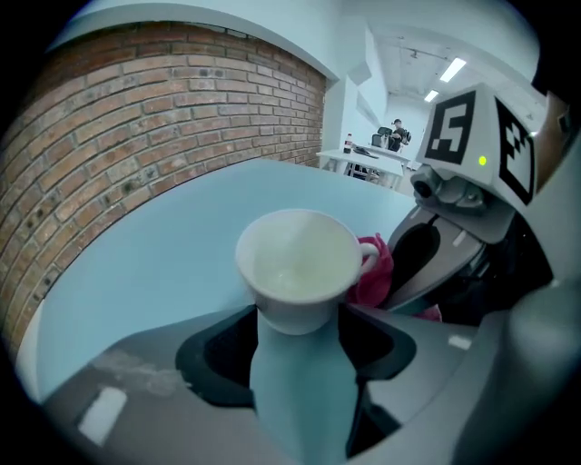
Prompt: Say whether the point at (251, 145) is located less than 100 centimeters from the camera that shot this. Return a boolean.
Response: true

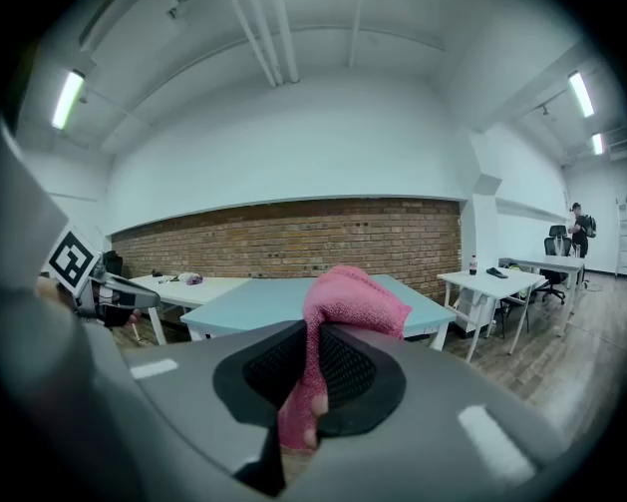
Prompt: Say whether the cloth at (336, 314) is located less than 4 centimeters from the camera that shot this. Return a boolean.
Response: false

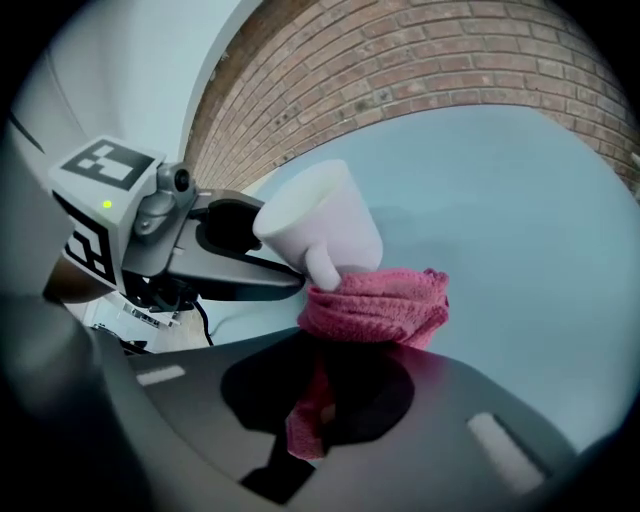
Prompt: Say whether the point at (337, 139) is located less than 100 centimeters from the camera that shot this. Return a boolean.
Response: true

